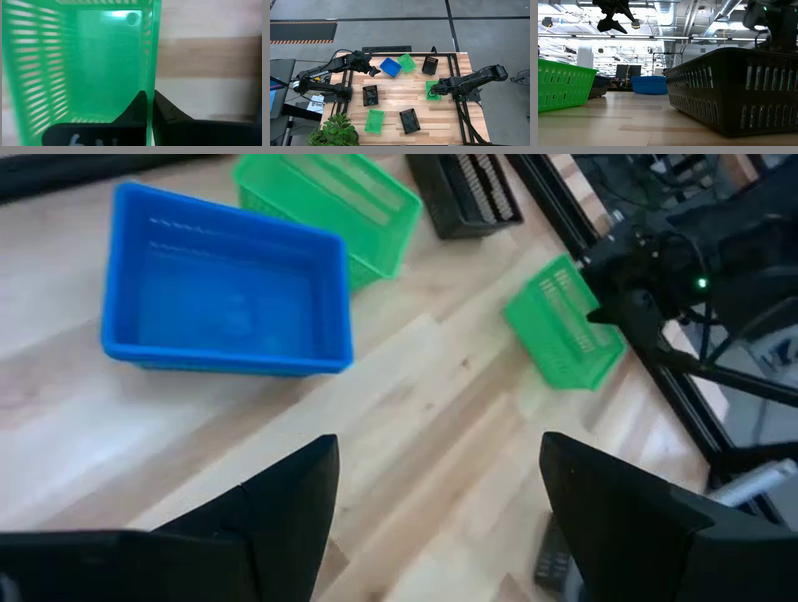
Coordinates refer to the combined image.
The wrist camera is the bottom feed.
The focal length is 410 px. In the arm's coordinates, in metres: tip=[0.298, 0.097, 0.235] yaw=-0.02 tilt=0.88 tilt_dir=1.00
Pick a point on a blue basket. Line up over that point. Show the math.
Blue basket: pixel (224, 284)
Spot straight below the gripper: (245, 506)
Gap right in the picture: about -0.043 m
Gap up in the picture: about 0.171 m
Picture right, in the arm's axes = (cos(yaw), sin(yaw)) = (cos(-0.02), sin(-0.02)) = (1.000, -0.020)
Picture up, in the arm's axes = (-sin(yaw), cos(yaw)) = (0.020, 1.000)
Move = gap right * picture right + gap up * picture up = -0.043 * (1.000, -0.020) + 0.171 * (0.020, 1.000) = (-0.040, 0.172) m
New position = tip + move = (0.298, 0.097) + (-0.040, 0.172) = (0.258, 0.269) m
Length of the move = sqrt((-0.040)^2 + 0.172^2) = 0.177 m
Lined up to begin with (within 0.02 m)? 0.177 >= 0.02, so no
